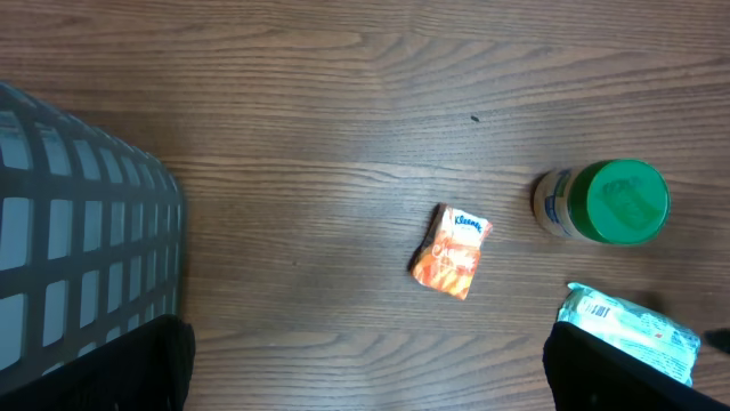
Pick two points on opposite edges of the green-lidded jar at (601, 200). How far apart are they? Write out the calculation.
Physical size ≈ 6.0 cm
Edge pixels: (598, 241), (605, 161)
Size in the image = √((605 - 598)² + (241 - 161)²) = 80 px
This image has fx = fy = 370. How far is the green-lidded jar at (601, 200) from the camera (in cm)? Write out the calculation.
Distance = focal length × physical size / size in the image = 370 × 6.0 / 80 = 27.8 cm
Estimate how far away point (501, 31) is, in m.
0.36
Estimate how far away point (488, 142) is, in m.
0.36
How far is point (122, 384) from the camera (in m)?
0.07
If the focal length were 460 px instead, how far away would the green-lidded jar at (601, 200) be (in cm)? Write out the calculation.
Distance = focal length × physical size / size in the image = 460 × 6.0 / 80 = 34.5 cm
